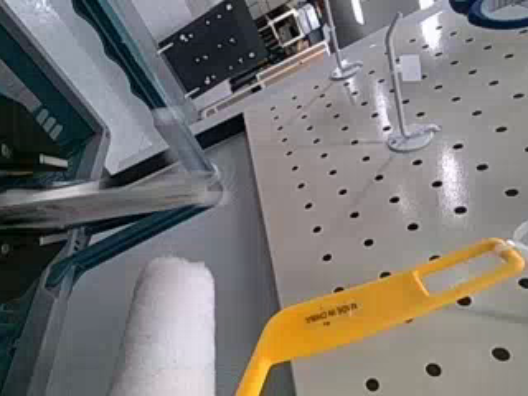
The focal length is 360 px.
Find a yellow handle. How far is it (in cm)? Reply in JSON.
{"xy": [330, 320], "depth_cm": 13.7}
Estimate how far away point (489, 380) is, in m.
0.156
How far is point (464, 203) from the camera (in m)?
0.225
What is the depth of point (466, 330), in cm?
17.4
